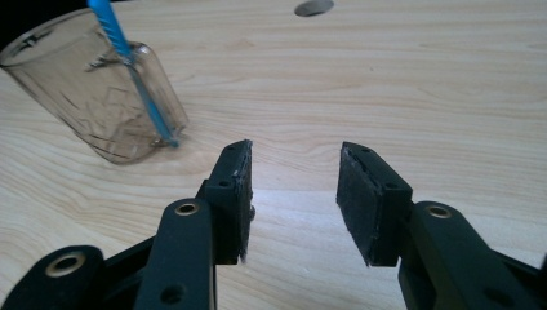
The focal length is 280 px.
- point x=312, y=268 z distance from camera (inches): 6
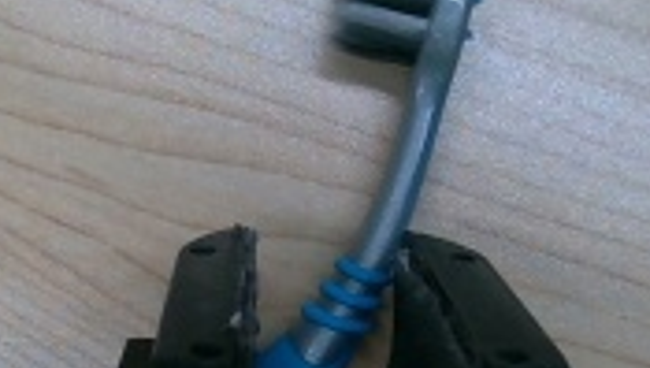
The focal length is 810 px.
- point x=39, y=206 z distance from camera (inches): 4
